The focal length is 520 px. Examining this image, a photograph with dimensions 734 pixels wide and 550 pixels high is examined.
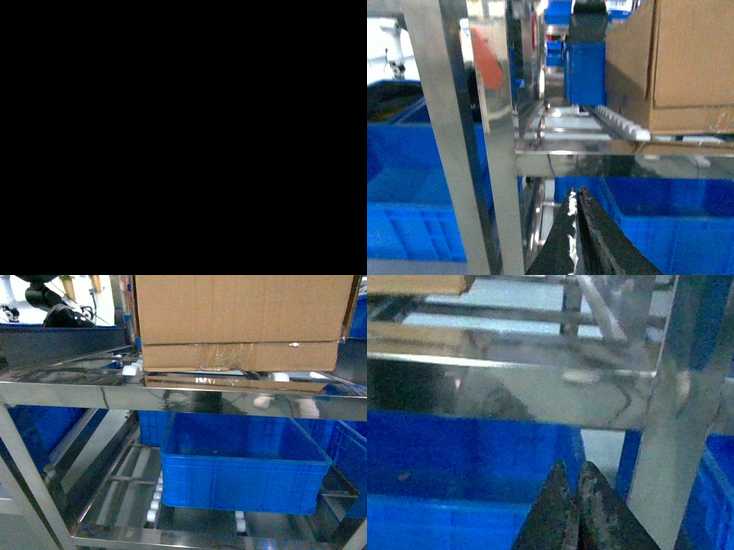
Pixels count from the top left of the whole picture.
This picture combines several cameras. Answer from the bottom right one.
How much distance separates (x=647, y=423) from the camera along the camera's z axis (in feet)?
0.953

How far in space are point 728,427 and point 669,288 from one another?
8.8cm

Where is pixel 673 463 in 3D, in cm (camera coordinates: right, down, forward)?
(7.0, 2.9, 30.6)

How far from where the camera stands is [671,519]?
0.330 meters

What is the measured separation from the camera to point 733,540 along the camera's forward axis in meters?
0.582

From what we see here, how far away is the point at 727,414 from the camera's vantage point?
0.950 feet

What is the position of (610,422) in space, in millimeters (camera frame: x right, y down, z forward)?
(33, 5, 290)

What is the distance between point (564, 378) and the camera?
10.81 inches

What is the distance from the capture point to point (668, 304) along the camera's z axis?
26.0cm

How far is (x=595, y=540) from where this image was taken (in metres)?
0.078

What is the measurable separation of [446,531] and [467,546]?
2.9 centimetres

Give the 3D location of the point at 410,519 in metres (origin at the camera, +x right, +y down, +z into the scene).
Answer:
(-0.142, 0.107, 0.533)

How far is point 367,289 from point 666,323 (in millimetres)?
192

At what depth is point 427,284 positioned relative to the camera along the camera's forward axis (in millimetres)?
327

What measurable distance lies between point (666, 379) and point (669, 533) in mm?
111

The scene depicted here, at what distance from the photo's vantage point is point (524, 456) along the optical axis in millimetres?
831
